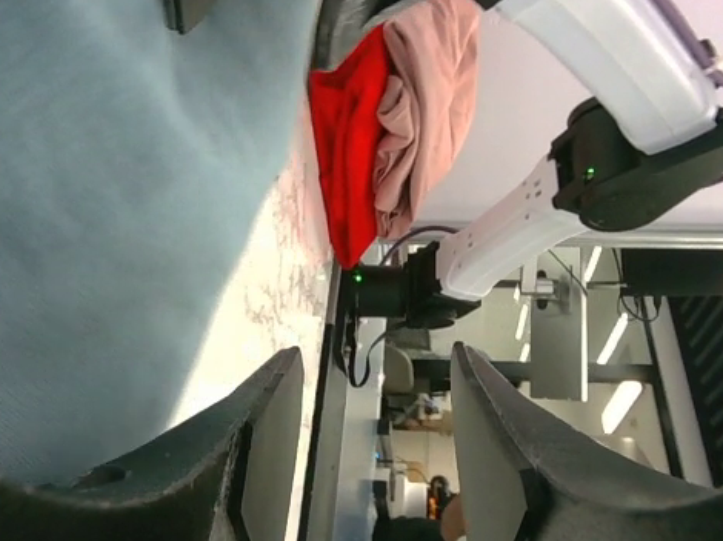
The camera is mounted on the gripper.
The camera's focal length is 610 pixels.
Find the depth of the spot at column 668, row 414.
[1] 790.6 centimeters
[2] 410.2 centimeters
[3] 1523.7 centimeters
2
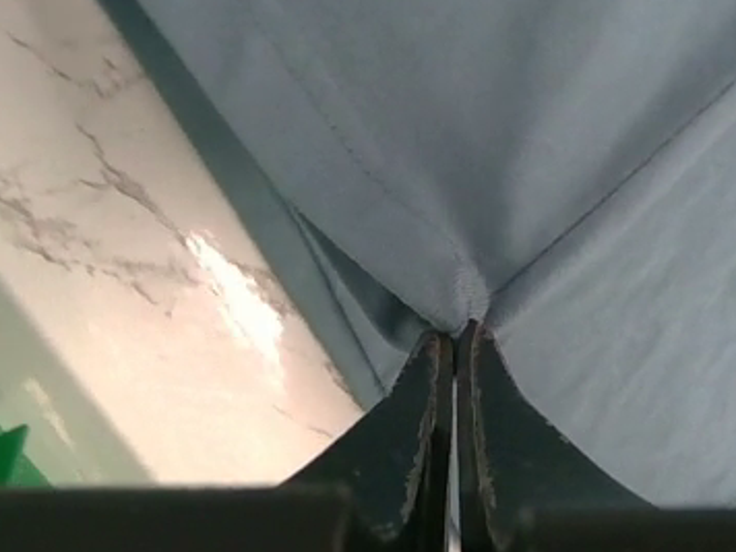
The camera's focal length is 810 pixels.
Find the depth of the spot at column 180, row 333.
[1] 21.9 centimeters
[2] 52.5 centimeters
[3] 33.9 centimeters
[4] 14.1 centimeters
1
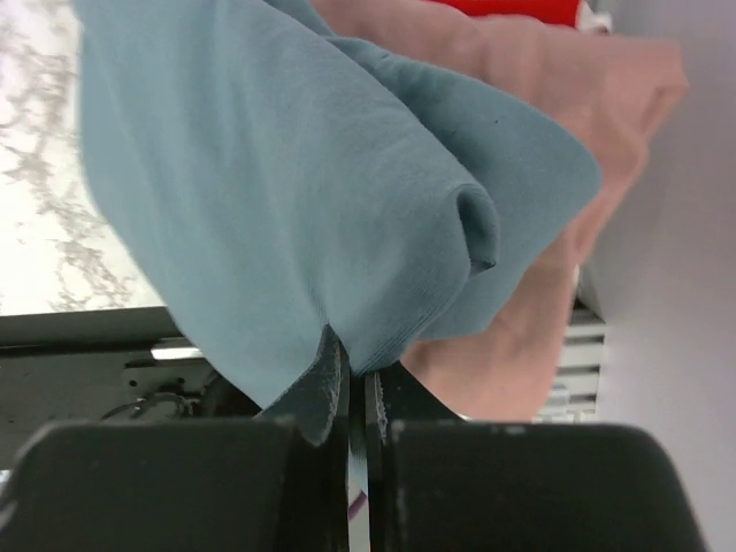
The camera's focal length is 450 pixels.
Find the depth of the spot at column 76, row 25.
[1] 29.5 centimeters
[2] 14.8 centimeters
1
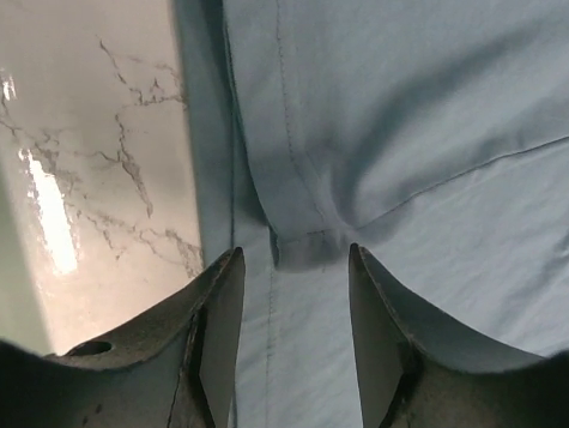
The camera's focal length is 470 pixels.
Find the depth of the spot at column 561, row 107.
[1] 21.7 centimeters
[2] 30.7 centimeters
1
